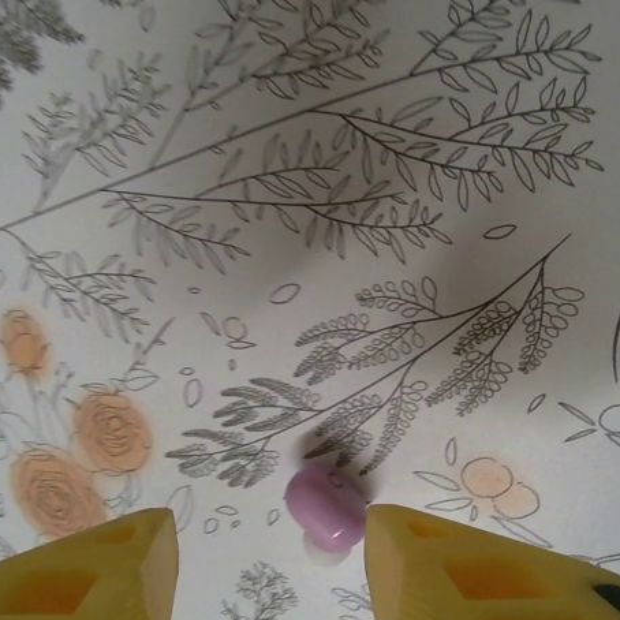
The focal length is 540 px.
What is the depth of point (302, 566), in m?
0.147
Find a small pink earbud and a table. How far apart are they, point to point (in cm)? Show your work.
Small pink earbud: at (325, 508), depth: about 12.3 cm
Table: at (398, 164), depth: about 10.7 cm
Gap across the image: about 7.6 cm
Depth gap = 12.3 - 10.7 = 1.6 cm
Distance = sqrt(gap across the image^2 + depth gap^2) = sqrt(7.6^2 + 1.6^2) = 7.8 cm
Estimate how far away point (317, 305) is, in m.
0.122
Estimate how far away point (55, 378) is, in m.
0.162
